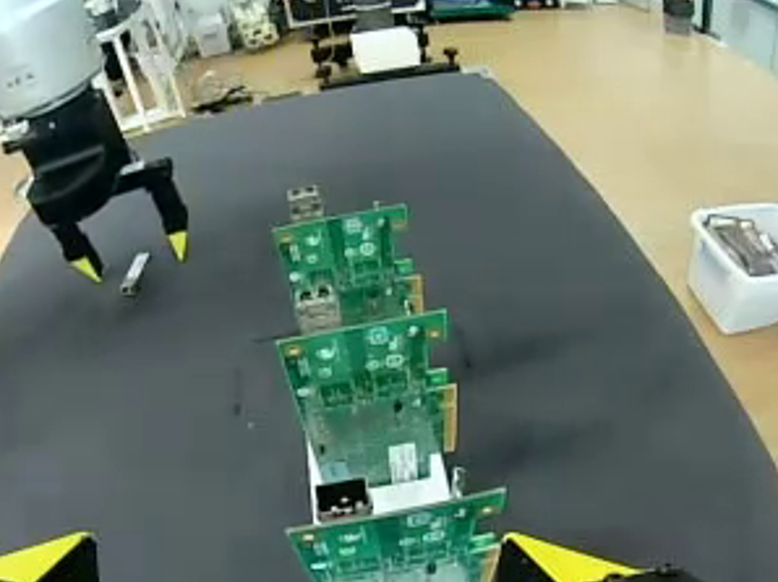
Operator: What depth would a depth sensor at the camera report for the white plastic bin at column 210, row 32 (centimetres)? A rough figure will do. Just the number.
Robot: 307
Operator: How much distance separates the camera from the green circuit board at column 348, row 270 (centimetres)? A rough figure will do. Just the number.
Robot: 27
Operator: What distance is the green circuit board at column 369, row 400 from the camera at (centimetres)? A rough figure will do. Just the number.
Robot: 23
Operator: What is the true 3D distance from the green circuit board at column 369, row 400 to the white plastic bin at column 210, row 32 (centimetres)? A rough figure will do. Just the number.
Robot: 359
